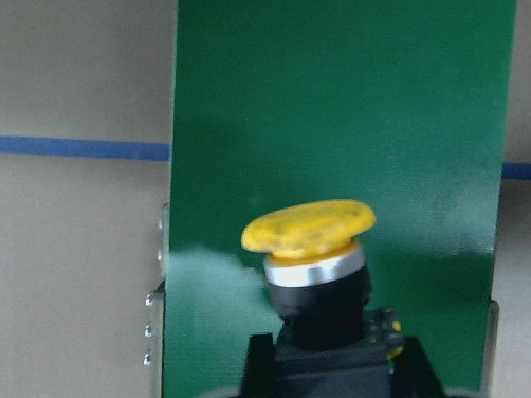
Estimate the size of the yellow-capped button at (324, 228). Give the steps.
Physical size ≈ 4.3 cm
Edge pixels: (242, 244), (375, 219)
Size in pixels = √((375 - 242)² + (244 - 219)²) = 135 px
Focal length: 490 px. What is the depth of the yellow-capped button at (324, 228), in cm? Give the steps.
Depth = focal length × physical size / size in pixels = 490 × 4.3 / 135 = 15.6 cm
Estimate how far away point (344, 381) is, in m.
0.140
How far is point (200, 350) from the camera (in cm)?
22.2
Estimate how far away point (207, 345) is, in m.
0.222
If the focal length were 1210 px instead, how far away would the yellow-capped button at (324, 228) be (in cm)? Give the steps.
Depth = focal length × physical size / size in pixels = 1210 × 4.3 / 135 = 38.5 cm
